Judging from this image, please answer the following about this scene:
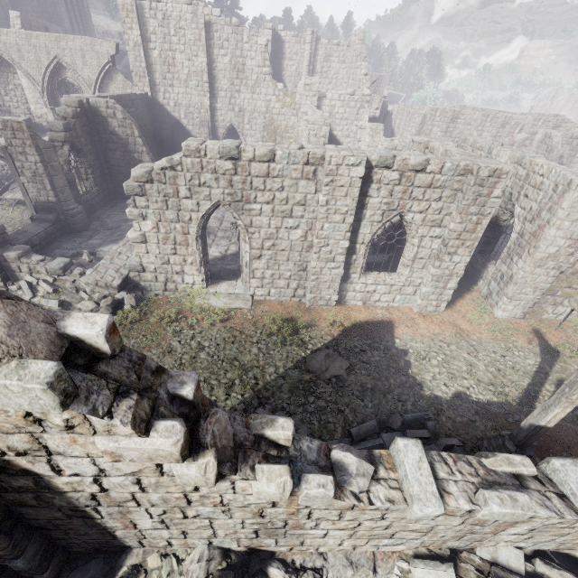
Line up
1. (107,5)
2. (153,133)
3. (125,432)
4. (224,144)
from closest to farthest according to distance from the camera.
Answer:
(125,432) → (224,144) → (153,133) → (107,5)

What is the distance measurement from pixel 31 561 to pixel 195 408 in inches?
128

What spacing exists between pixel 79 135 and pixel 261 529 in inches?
834

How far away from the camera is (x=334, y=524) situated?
3930mm

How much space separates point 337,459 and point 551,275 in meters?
13.2

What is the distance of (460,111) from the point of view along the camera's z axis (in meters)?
28.0

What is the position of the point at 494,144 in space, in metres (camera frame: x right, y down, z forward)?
(11.04, -7.74, 15.53)

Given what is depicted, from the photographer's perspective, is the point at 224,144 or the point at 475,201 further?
the point at 475,201

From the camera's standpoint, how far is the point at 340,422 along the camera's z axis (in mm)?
8508

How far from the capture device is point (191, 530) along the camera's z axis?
399 centimetres

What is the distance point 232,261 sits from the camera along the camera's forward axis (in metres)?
15.0

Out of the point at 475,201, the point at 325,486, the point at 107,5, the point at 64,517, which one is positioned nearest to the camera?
the point at 325,486

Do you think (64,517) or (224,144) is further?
(224,144)

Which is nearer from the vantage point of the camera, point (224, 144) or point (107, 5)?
point (224, 144)

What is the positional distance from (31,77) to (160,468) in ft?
113

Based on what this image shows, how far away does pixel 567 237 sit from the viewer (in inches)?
428

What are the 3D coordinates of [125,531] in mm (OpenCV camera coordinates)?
(-2233, 3304, 3938)

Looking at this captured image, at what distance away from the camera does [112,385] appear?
2.55 meters

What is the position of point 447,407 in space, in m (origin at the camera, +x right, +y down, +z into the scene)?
(5.02, 3.76, 9.16)

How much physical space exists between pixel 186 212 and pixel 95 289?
5.52 meters

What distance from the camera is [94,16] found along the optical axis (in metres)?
62.2

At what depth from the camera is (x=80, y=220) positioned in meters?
16.1

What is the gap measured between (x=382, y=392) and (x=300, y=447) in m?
6.54
